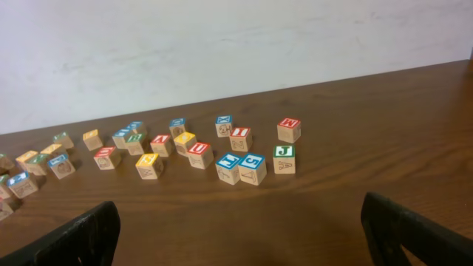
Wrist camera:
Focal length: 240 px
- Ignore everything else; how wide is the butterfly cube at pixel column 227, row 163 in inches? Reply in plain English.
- Approximately 1.3 in.
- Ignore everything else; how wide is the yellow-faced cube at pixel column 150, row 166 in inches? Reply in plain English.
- Approximately 1.7 in.
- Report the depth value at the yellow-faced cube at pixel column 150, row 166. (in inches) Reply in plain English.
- Maybe 14.7 in.
